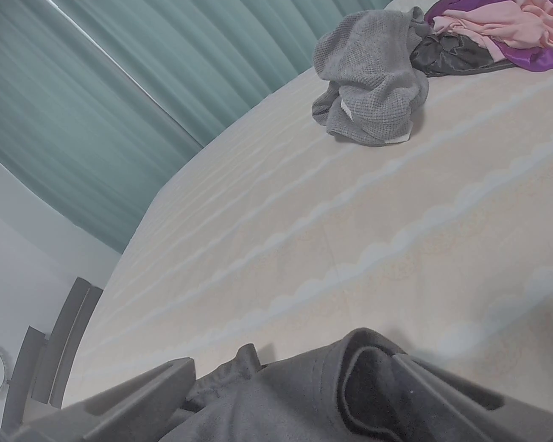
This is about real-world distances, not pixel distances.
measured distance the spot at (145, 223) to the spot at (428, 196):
1060 mm.
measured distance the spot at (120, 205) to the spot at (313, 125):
2039 mm.
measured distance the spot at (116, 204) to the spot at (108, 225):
325 mm.
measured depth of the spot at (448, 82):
224 mm.
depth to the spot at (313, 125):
376 mm.
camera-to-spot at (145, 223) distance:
929 mm.
